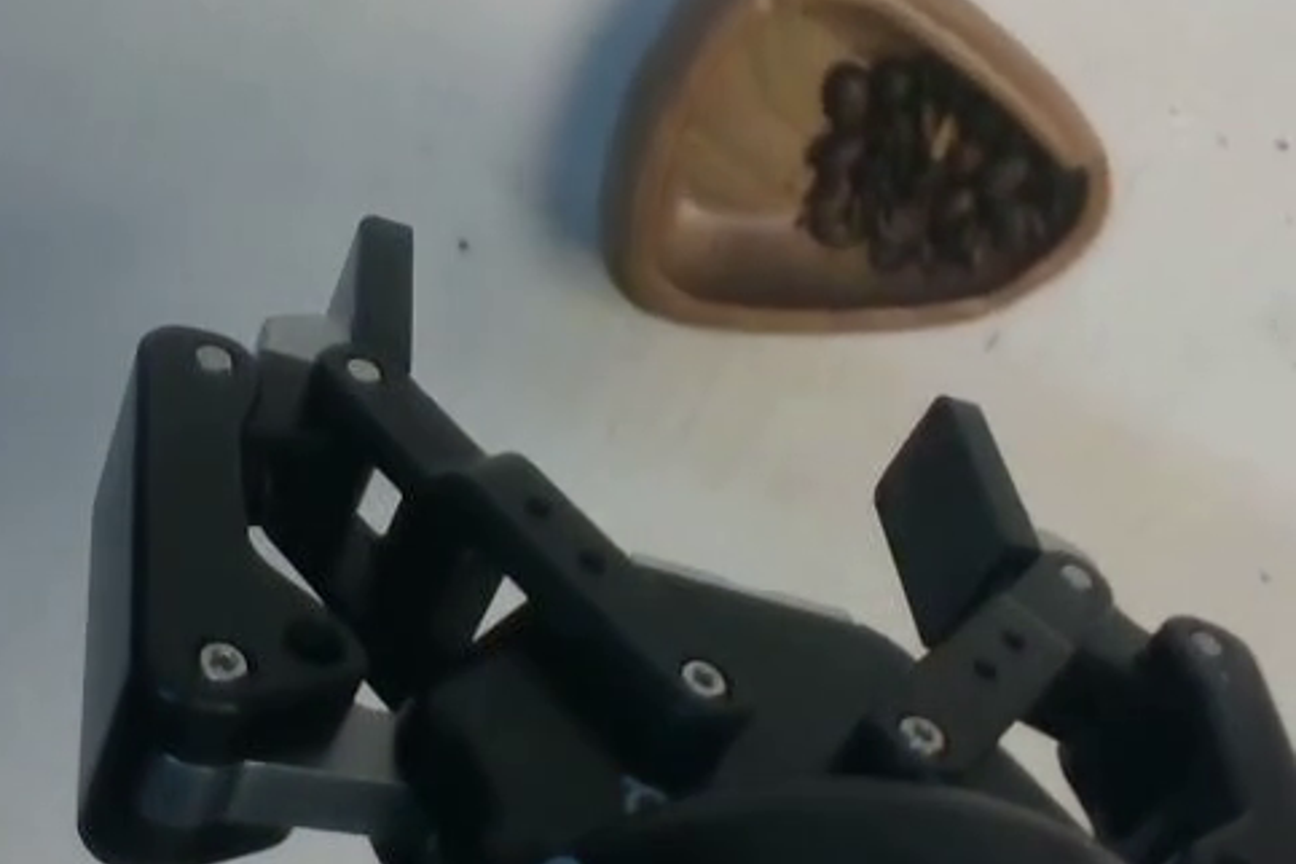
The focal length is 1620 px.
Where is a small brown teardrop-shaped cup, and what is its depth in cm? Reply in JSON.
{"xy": [859, 138], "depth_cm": 31.3}
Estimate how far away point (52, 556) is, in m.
0.39
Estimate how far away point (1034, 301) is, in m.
0.34
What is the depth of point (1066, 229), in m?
0.31
